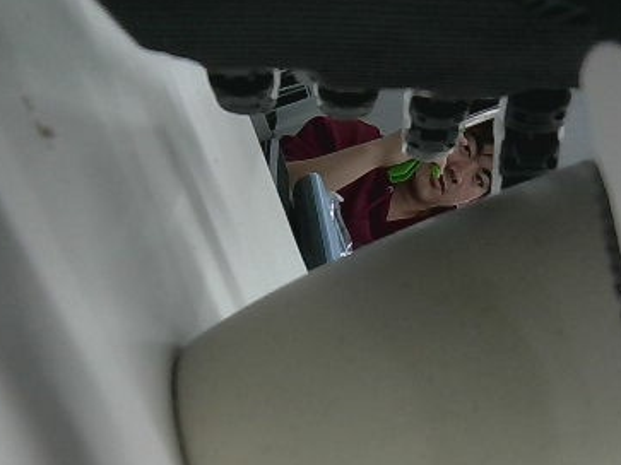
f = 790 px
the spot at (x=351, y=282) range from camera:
16.4 cm
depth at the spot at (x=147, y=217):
20.7 cm
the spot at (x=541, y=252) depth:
14.8 cm
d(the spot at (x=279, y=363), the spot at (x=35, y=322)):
5.3 cm
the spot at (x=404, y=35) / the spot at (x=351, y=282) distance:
8.4 cm
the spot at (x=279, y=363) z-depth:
16.3 cm
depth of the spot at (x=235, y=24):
8.8 cm
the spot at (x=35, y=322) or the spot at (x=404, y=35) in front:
the spot at (x=404, y=35)
